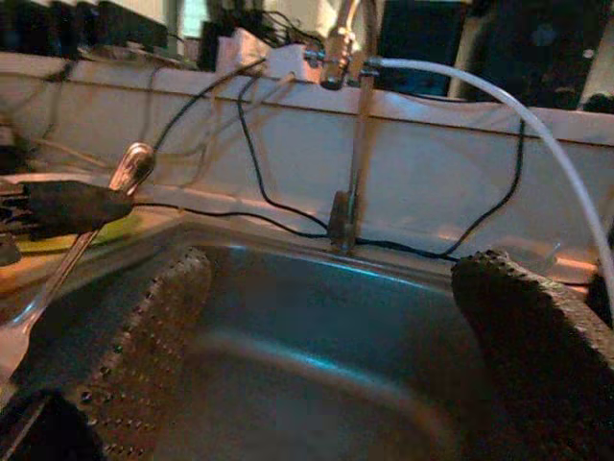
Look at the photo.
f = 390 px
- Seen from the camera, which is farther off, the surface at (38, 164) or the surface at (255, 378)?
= surface at (38, 164)
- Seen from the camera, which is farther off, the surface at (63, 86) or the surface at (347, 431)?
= surface at (63, 86)
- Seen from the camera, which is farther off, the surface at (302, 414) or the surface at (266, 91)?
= surface at (266, 91)
